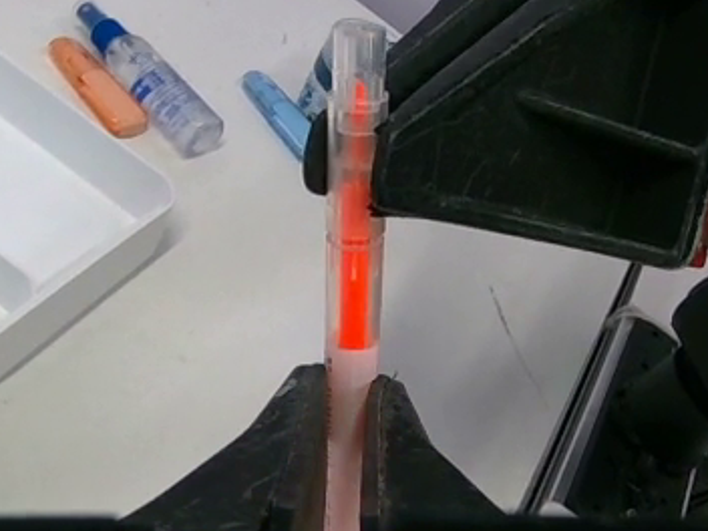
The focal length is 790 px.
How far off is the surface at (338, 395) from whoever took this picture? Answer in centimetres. 13.4
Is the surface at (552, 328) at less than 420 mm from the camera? No
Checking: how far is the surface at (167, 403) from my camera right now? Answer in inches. 15.5
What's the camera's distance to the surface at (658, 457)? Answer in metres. 0.485
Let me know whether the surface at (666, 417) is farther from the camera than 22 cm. Yes
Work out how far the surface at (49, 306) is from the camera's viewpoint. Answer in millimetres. 364
